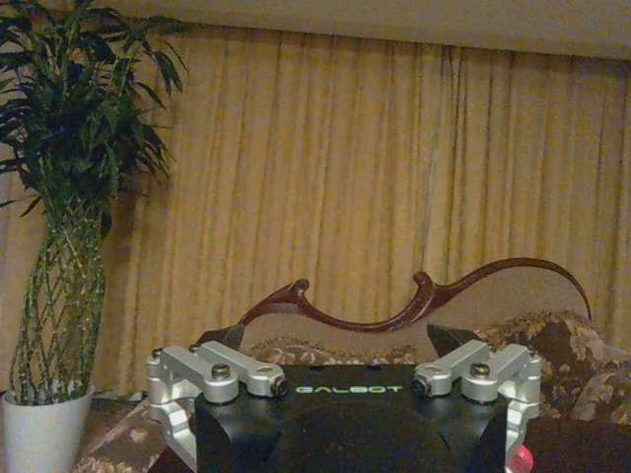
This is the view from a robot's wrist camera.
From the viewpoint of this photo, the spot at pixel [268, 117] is 2.32 meters away.
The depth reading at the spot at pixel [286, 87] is 2.33 meters.
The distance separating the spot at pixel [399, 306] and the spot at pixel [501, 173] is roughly 1.02 meters.
